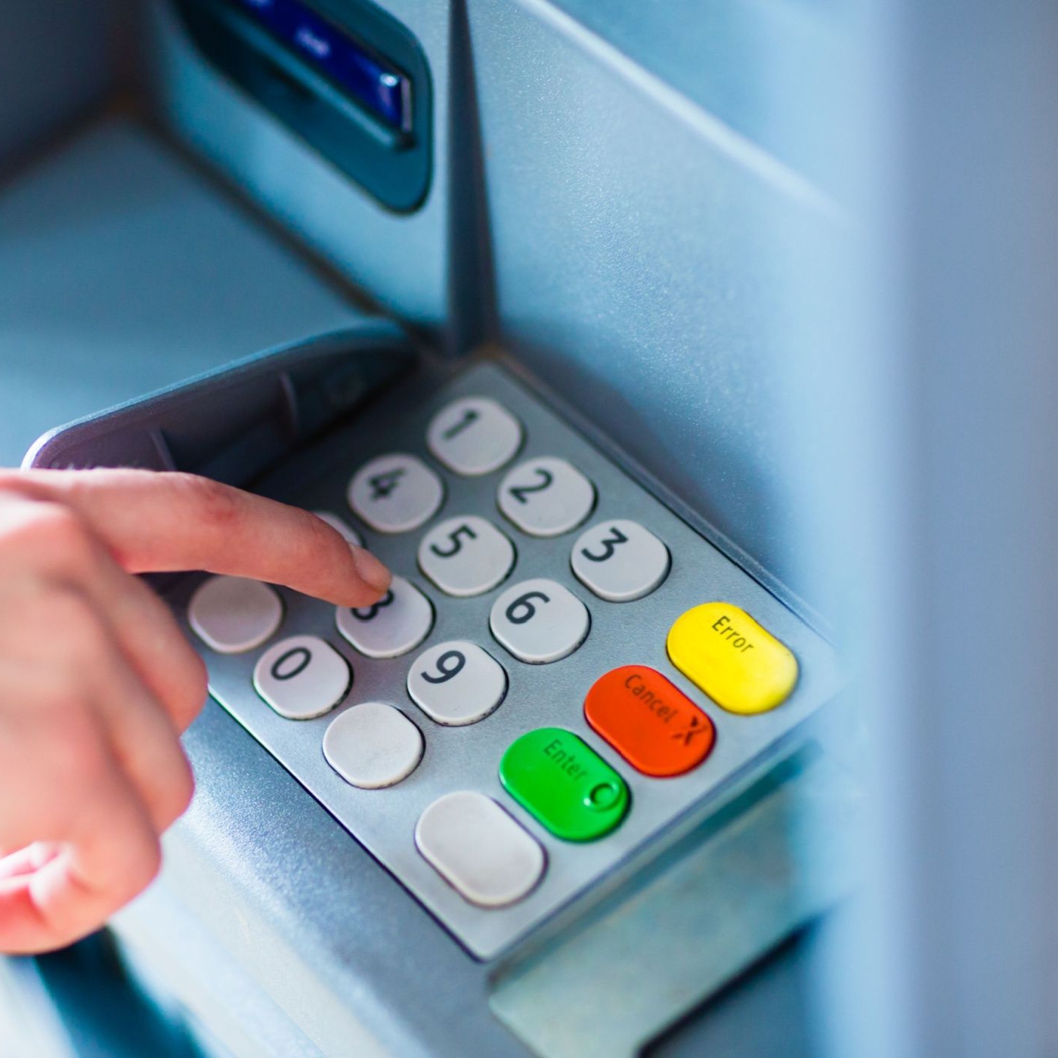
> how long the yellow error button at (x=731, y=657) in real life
21mm
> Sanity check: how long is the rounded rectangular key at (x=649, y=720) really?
21mm
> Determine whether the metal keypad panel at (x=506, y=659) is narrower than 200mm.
yep
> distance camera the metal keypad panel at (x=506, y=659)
374mm
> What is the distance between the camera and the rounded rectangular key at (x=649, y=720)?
358mm
